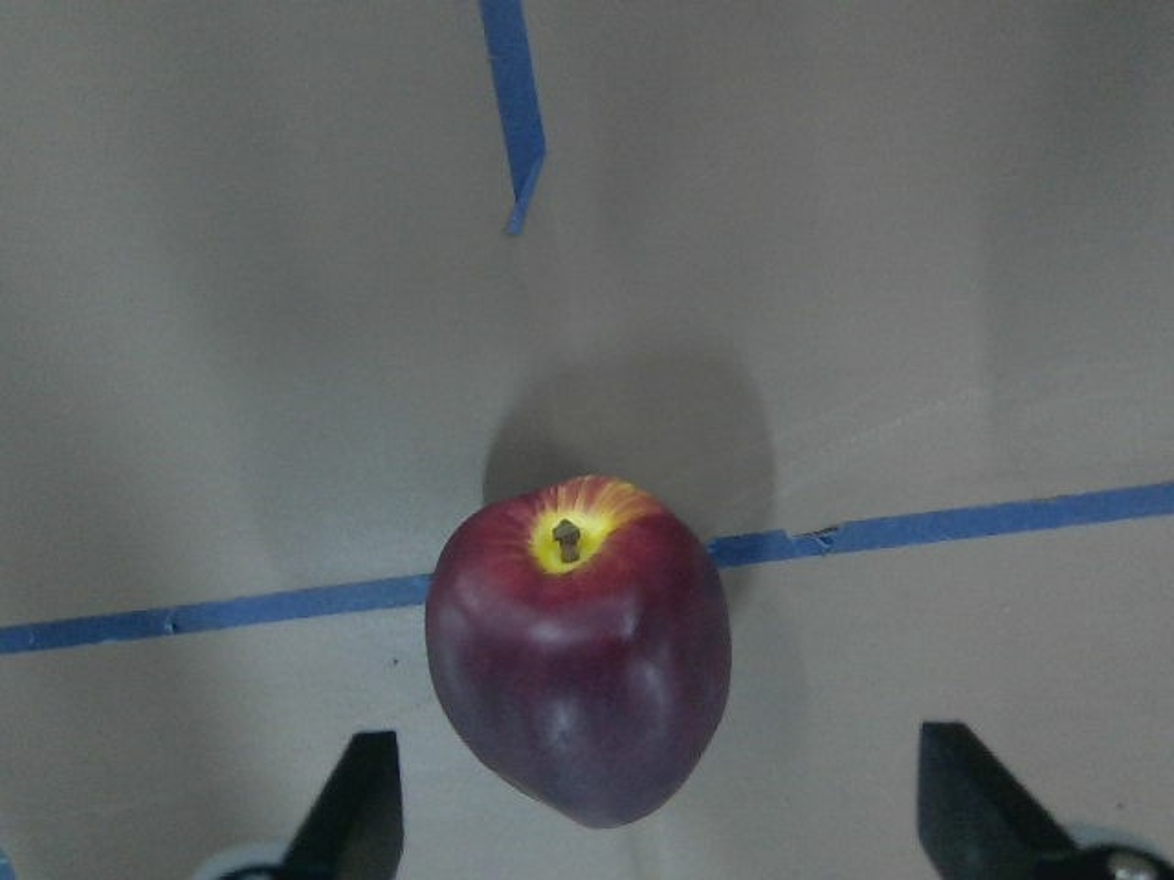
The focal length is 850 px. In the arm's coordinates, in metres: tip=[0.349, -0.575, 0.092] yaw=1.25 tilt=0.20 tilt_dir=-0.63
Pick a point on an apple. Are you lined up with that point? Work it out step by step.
Apple: pixel (576, 618)
Going straight down, the gripper lands at: (653, 665)
Error right in the image: about -0.017 m
Error up in the image: about 0.011 m
Image right, in the arm's axes = (cos(yaw), sin(yaw)) = (cos(1.25), sin(1.25)) = (0.315, 0.949)
Image up, in the arm's axes = (-sin(yaw), cos(yaw)) = (-0.949, 0.315)
Move = error right * image right + error up * image up = -0.017 * (0.315, 0.949) + 0.011 * (-0.949, 0.315) = (-0.016, -0.013) m
Target = tip + move = (0.349, -0.575) + (-0.016, -0.013) = (0.333, -0.588) m
Distance to move = sqrt((-0.016)^2 + (-0.013)^2) = 0.021 m
Lined up (within 0.02 m)? 0.021 >= 0.02, so no
